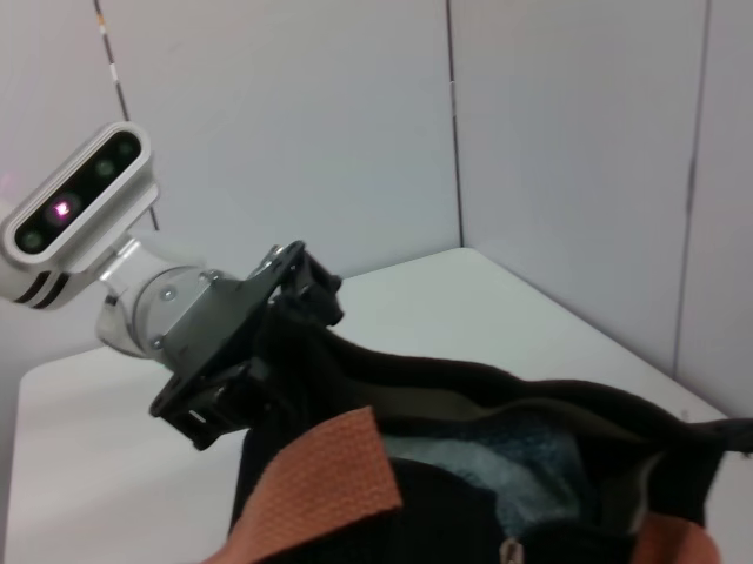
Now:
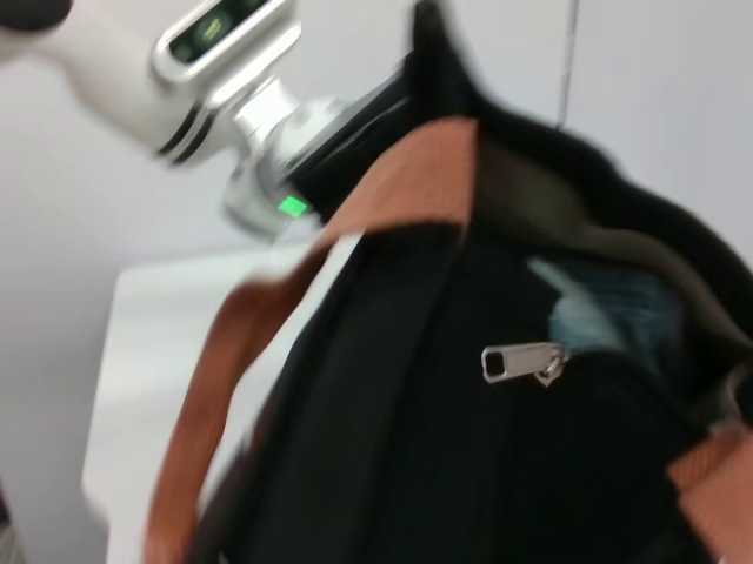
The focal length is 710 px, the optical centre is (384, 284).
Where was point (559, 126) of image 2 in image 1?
[456, 169]
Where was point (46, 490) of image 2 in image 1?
out of view
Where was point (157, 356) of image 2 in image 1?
[65, 473]
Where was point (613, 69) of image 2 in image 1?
[499, 118]
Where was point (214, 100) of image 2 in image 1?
[72, 271]
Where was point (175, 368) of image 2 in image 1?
[86, 485]
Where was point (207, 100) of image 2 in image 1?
[64, 270]
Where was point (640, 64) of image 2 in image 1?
[523, 114]
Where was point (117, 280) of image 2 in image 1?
[17, 384]
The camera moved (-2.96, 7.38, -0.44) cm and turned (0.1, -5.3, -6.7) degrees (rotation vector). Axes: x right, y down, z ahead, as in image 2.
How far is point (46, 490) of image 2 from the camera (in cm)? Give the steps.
In image 1: out of view, so can't triangulate
Estimated depth ≈ 97.5 cm
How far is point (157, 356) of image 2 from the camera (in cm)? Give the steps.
In image 1: (65, 473)
Lens distortion: small
Without the rotation = (65, 473) rotated by (-0.1, 5.3, 6.7) degrees = (122, 434)
Shift in y = 434 - 356 = 78 px
Pixels from centre = 434 - 284 = 150 px
Depth = (focal length × move down - pixels from centre × move ahead) / shift = (710 × 7.38 - 150 × (-0.44)) / 78 = (5239.8 - (-66)) / 78 = 5305.8 / 78 = 68.0 cm
